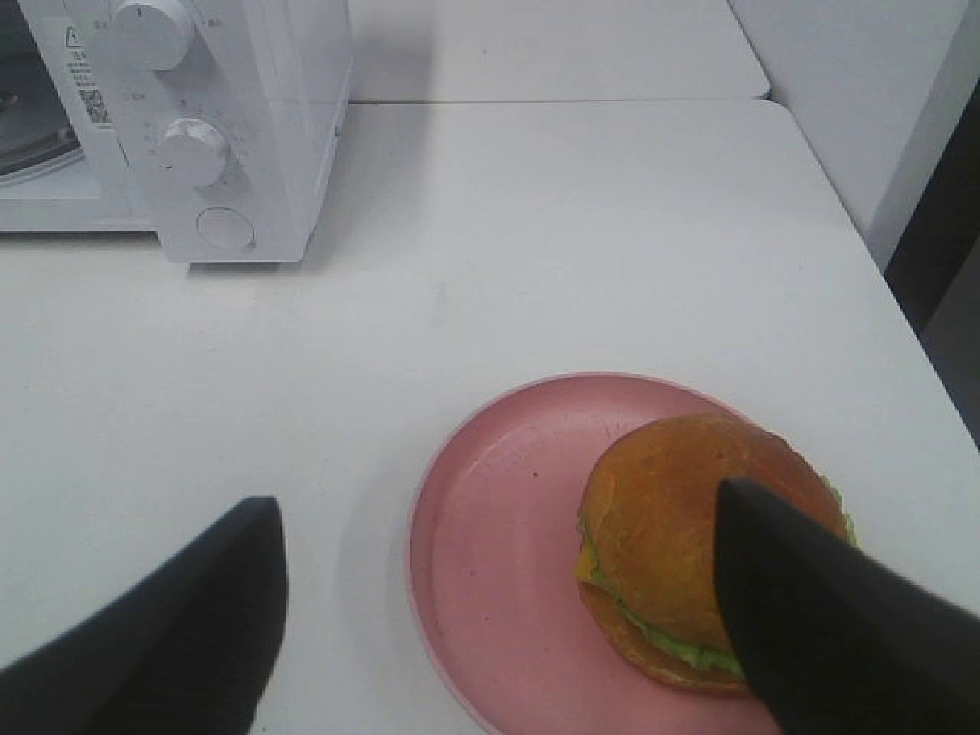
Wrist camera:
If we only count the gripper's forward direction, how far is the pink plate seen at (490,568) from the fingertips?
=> About 0.221 m
